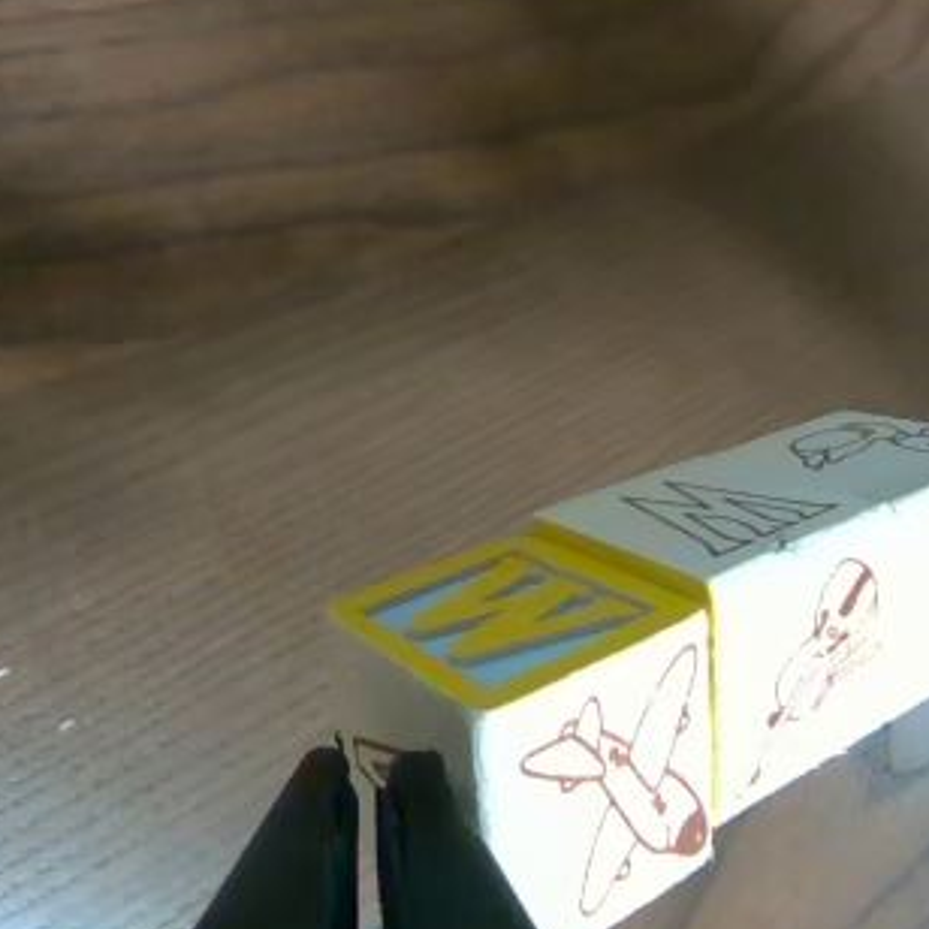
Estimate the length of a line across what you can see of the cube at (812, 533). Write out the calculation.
True size ≈ 3.7 cm
Edge pixels: (757, 442), (916, 702)
Apparent size = √((916 - 757)² + (702 - 442)²) = 305 px
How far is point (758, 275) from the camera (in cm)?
32.6
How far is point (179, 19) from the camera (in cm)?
23.6
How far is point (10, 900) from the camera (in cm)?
19.2
